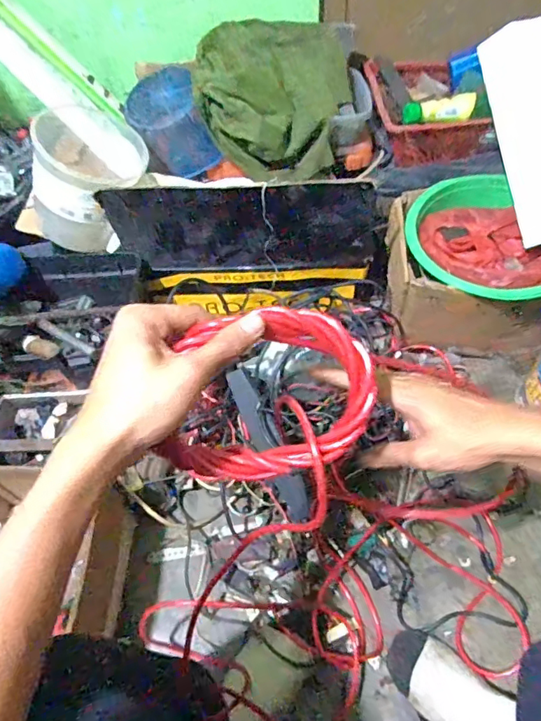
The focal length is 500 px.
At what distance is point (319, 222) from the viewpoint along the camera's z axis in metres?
0.819

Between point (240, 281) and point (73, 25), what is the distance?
554mm

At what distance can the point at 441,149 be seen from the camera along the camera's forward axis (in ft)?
2.846

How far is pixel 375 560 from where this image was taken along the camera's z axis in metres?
0.728

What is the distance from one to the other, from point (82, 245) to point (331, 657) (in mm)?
748

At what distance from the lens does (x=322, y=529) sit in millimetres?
745

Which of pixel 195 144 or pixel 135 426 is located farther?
pixel 195 144

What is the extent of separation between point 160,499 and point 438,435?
52.6cm

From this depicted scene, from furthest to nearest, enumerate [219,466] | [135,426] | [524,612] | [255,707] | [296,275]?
[296,275]
[524,612]
[255,707]
[219,466]
[135,426]

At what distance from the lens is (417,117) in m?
0.814

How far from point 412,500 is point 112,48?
0.961 metres

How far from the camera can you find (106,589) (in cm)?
69.1

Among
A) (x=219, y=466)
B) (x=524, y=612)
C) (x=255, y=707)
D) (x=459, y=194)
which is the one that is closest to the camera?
(x=219, y=466)

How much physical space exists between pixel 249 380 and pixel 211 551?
0.264 meters

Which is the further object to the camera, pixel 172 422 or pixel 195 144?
pixel 195 144

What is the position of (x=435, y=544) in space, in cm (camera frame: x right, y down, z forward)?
(24.7, 27.5, 74.3)

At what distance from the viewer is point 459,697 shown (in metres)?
0.581

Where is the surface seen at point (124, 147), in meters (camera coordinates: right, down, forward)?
(-0.246, -0.359, 0.838)

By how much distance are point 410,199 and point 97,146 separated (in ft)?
1.783

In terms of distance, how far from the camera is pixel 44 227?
82.8 centimetres

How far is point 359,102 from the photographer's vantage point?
2.900ft

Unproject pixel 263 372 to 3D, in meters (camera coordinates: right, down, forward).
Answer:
(-0.010, 0.018, 0.751)

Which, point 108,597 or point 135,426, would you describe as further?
point 108,597
